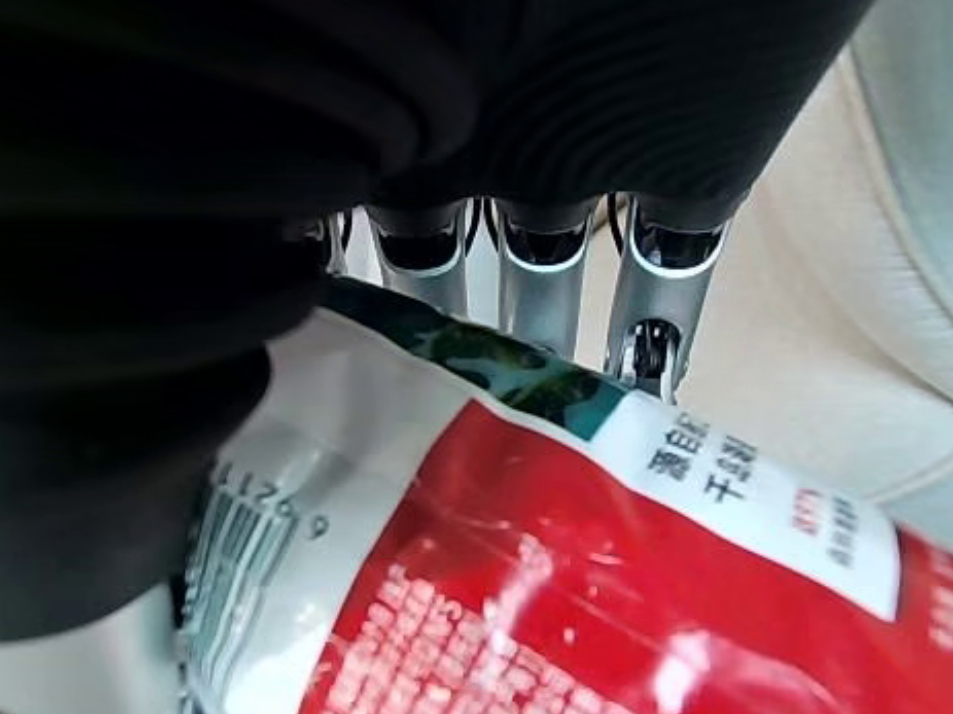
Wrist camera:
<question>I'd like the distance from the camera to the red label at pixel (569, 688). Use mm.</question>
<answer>The camera is separated from the red label at pixel (569, 688) by 66 millimetres.</answer>
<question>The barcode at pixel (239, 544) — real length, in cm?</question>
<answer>The overall length of the barcode at pixel (239, 544) works out to 2.2 centimetres.</answer>
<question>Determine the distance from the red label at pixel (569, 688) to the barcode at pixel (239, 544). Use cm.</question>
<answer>The distance of the red label at pixel (569, 688) from the barcode at pixel (239, 544) is about 4.2 centimetres.</answer>
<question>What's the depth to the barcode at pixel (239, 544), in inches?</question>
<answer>From the viewpoint of this photo, the barcode at pixel (239, 544) is 2.9 inches away.</answer>
